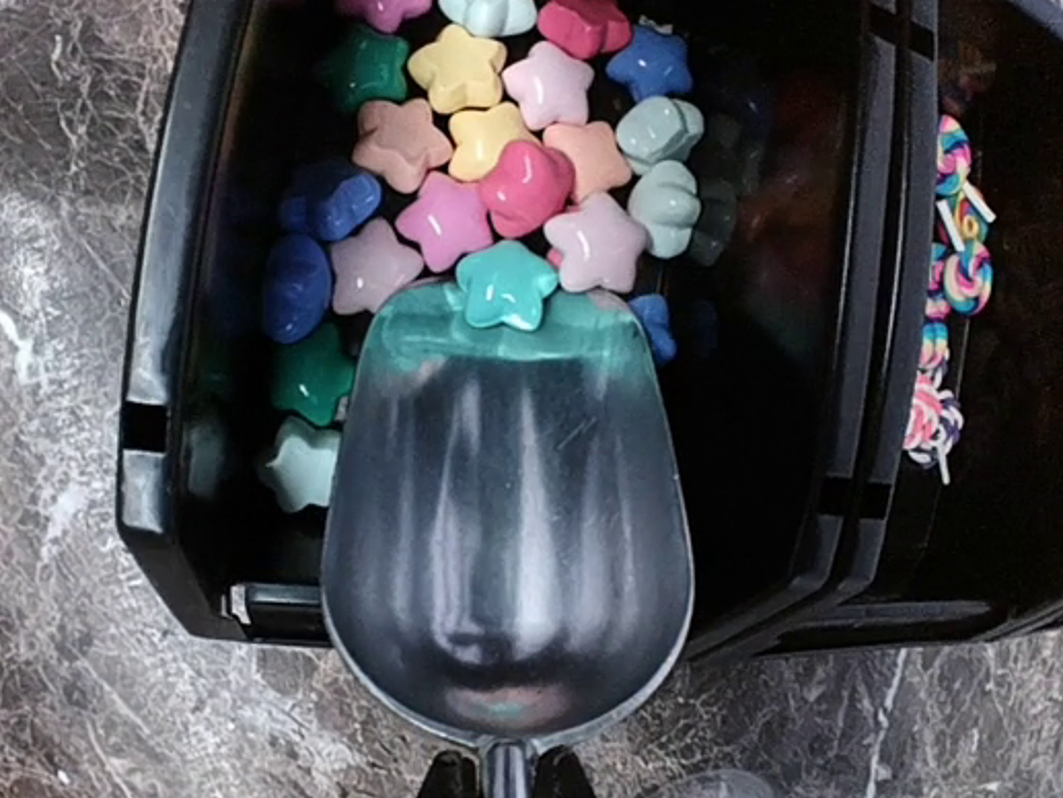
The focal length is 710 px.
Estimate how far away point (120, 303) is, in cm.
17.1
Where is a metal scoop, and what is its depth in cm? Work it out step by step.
Location: (508, 574)
Opposite edges: (326, 591), (689, 611)
Span in the image = sqrt((689 - 326)**2 + (611 - 591)**2) = 364 px
Real span ~ 5.5 cm
Distance from the camera = focal length * real span / span in the image = 710 * 5.5 / 364 = 10.7 cm
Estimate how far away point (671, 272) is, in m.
0.171
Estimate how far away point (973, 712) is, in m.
0.268
